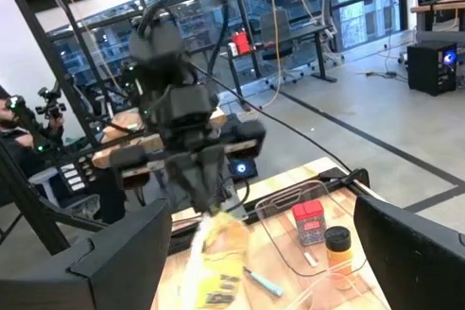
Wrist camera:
Please estimate the fingertips' distance from the packet near (215, 250). A rough figure will do.
~211 millimeters
